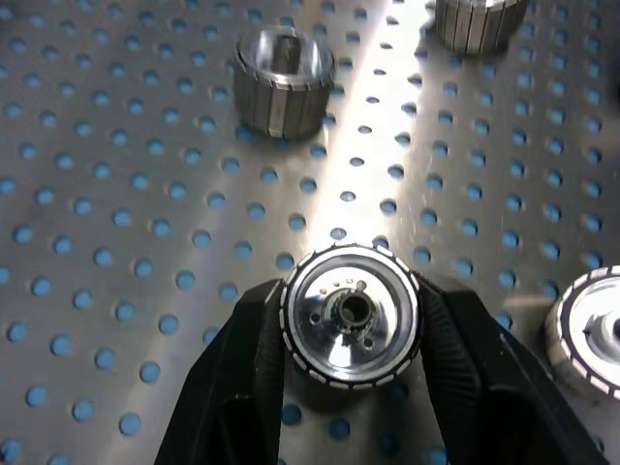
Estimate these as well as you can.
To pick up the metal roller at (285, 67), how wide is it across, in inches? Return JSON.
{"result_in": 1.4}
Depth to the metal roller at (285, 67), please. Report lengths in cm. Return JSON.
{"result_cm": 14.3}
